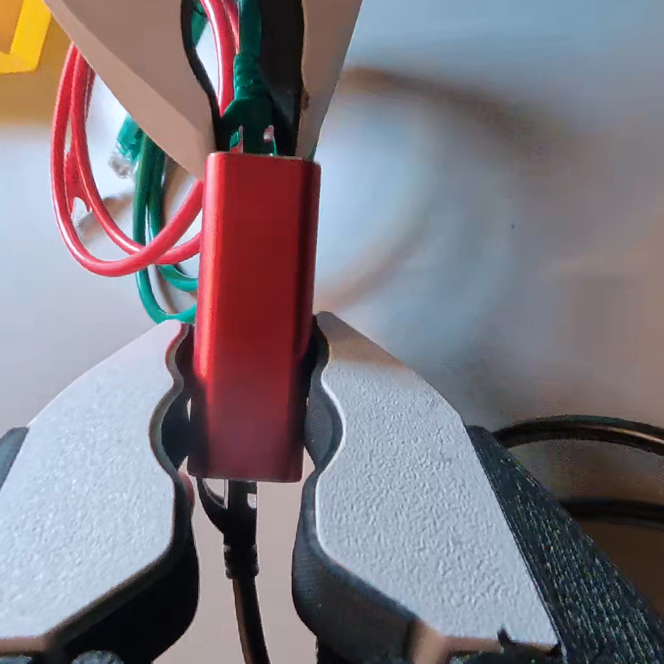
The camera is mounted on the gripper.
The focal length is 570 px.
Query: In this image, which is closer: the spot at x=536, y=28 or the spot at x=15, y=309? Format: JSON
Result: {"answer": "spot at x=536, y=28"}
Query: I want to know how far the spot at x=310, y=24 is from the camera. I need it in millimeters. Format: JSON
Result: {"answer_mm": 115}
Query: Taking depth into account, what's the distance between the spot at x=620, y=150 and the spot at x=15, y=309? I need it in millimeters. Format: JSON
Result: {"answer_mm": 287}
Query: Need the closer of the spot at x=29, y=166 and the spot at x=417, y=381 to the camera. Format: JSON
Result: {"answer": "spot at x=417, y=381"}
Query: Let me know whether the spot at x=620, y=150 is farther from the camera than 200 mm. Format: JSON
Result: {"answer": false}
Query: How far apart are the spot at x=414, y=52 and the spot at x=417, y=381 in real space, point to point? I need it in millimeters. Format: JSON
Result: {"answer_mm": 147}
Query: Depth of the spot at x=414, y=52 from the viewer? I need it in millimeters. Format: JSON
Result: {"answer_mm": 210}
